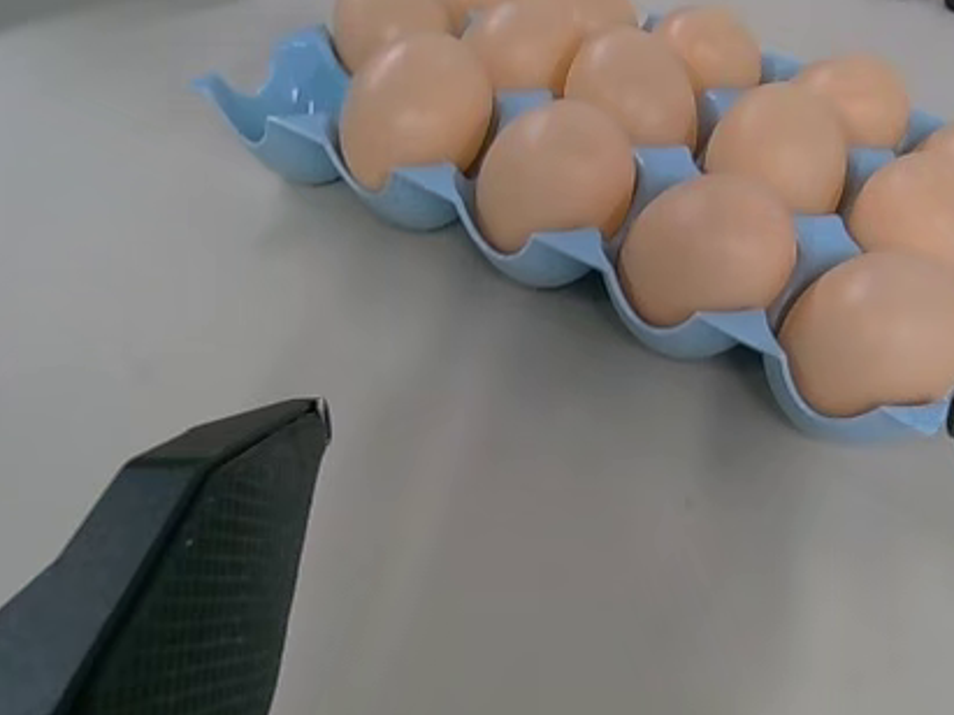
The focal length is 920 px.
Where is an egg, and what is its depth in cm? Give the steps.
Position in the image: (878, 335)
Endpoints: (864, 253), (891, 402)
Size in pixels = √((891 - 864)² + (402 - 253)²) = 151 px
Physical size ≈ 3.8 cm
Depth = focal length × physical size / size in pixels = 920 × 3.8 / 151 = 23.2 cm
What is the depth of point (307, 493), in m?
0.099
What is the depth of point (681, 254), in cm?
23.1
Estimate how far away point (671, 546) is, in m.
0.209
